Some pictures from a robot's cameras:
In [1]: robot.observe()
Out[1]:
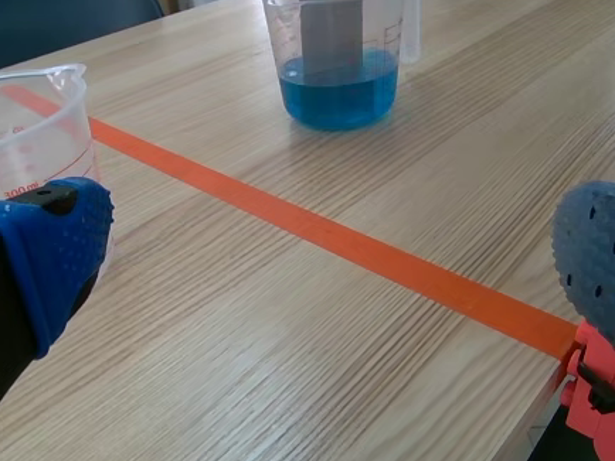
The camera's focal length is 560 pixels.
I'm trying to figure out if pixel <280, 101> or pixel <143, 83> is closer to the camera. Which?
Pixel <280, 101>
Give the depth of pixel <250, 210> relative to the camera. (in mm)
297 millimetres
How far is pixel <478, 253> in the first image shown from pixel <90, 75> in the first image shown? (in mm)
427 millimetres
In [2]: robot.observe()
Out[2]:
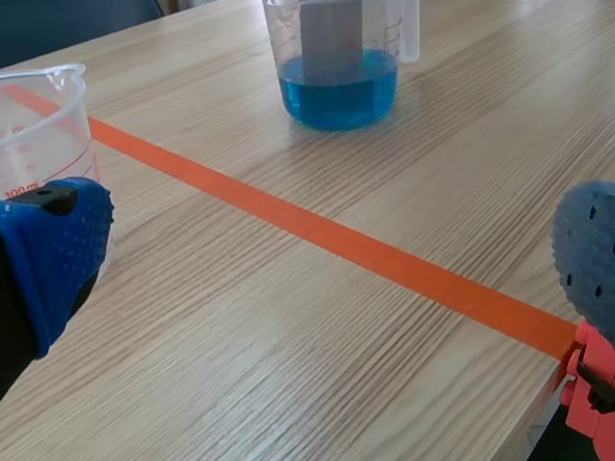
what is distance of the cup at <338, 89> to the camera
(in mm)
346 millimetres
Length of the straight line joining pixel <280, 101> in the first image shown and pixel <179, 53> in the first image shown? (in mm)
191 millimetres
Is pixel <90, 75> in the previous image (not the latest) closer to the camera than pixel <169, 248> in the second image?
No
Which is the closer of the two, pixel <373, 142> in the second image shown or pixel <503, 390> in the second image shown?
Pixel <503, 390> in the second image shown
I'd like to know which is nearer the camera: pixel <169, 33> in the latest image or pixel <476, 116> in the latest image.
Pixel <476, 116> in the latest image
